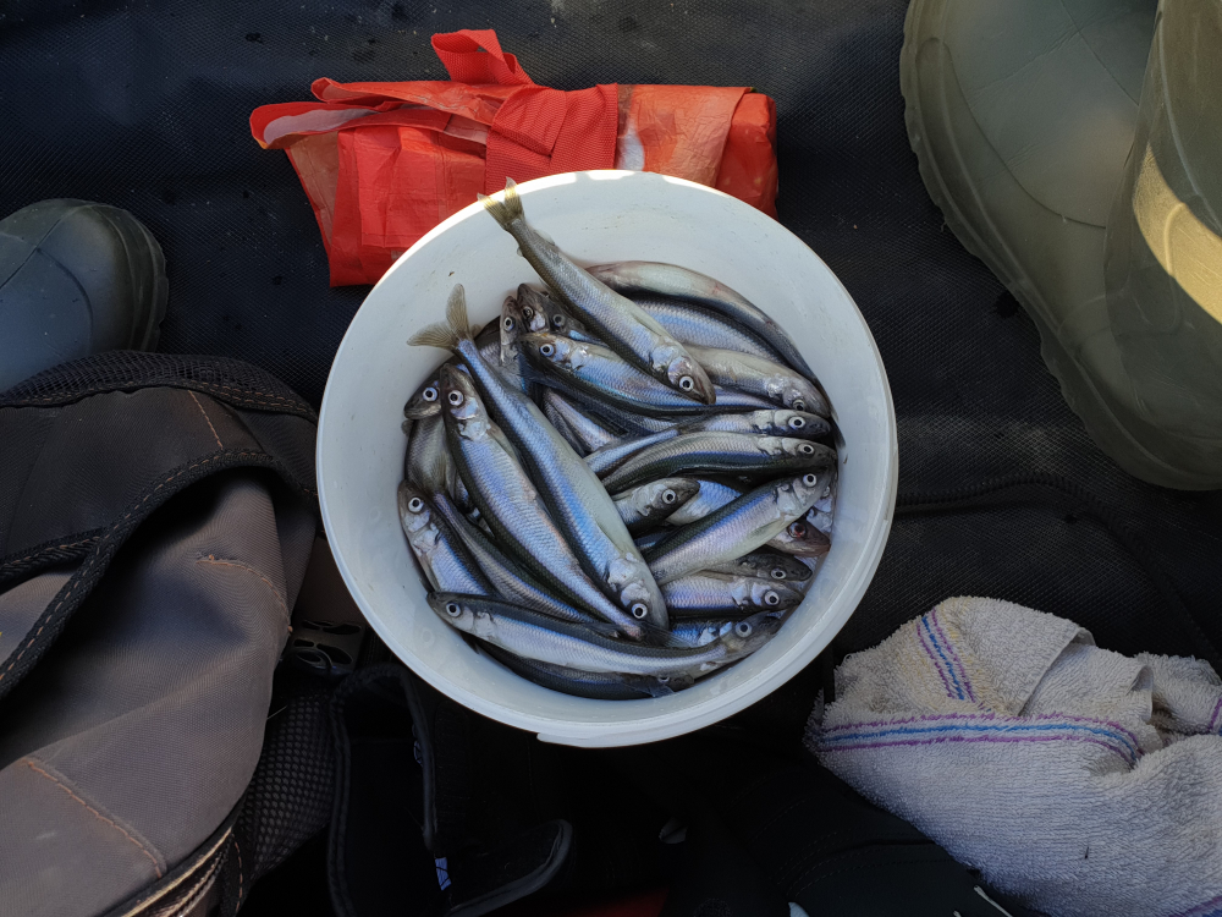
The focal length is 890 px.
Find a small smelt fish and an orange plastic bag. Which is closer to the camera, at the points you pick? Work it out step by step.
Small smelt fish: at (593, 643), depth ≈ 37.7 cm
Orange plastic bag: at (493, 141), depth ≈ 46.8 cm
Compare the depths: 37.7 < 46.8
Answer: small smelt fish
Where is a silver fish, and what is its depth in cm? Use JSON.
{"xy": [557, 476], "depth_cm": 40.3}
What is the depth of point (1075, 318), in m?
0.458
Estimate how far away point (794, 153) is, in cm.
52.7
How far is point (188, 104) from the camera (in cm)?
54.4
